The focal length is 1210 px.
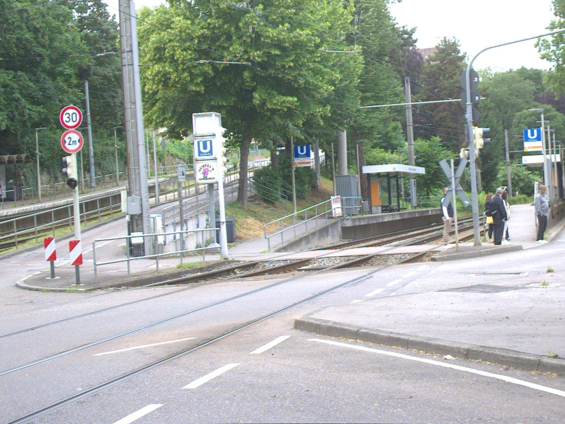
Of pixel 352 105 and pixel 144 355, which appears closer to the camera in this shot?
pixel 144 355

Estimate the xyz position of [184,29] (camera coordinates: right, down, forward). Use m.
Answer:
(-3.82, -7.05, 47.14)

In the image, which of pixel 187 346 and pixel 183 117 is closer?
pixel 187 346

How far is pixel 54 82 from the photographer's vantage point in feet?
258

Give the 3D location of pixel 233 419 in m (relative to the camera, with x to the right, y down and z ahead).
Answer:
(-0.35, 1.45, 8.49)

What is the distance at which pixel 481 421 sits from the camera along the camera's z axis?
26.6ft

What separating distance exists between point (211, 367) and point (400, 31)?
211 feet

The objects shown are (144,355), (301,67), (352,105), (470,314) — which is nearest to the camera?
(144,355)

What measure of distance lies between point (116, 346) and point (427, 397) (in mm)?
5614

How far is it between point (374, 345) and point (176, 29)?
35.9m

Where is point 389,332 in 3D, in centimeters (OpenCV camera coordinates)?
(112, 126, 1267)

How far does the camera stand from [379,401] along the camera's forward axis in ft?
29.7

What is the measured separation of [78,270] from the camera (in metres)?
29.3

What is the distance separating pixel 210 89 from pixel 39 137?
3207 cm

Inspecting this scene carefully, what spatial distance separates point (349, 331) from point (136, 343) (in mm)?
2608

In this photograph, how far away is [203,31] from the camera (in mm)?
46185

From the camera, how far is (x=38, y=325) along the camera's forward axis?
17.2 meters

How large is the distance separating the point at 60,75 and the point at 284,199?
2786cm

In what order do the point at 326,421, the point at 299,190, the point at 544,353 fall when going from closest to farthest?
the point at 326,421 → the point at 544,353 → the point at 299,190

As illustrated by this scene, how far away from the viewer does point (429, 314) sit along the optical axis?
14593mm

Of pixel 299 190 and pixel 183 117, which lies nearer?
pixel 183 117

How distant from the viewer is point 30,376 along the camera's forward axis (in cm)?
1169

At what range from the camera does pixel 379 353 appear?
1200 cm
